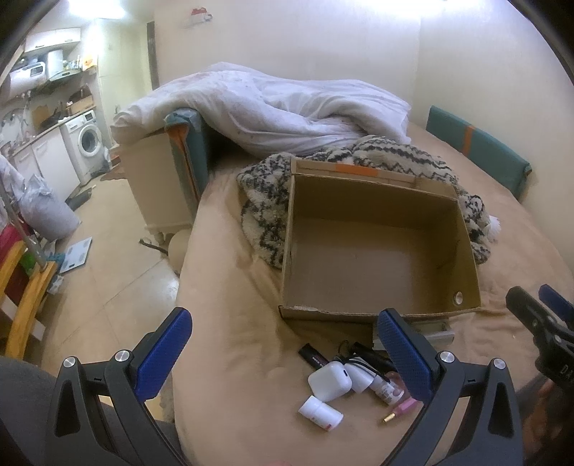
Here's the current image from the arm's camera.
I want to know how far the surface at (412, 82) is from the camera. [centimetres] Around 128.5 centimetres
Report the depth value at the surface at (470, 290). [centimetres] Around 23.8 centimetres
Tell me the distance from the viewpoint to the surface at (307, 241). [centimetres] Around 37.4 centimetres
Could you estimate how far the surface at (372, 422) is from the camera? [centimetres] Around 19.3 centimetres
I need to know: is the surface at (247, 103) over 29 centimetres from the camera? Yes
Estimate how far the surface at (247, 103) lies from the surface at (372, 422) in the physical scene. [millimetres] Around 684 millimetres
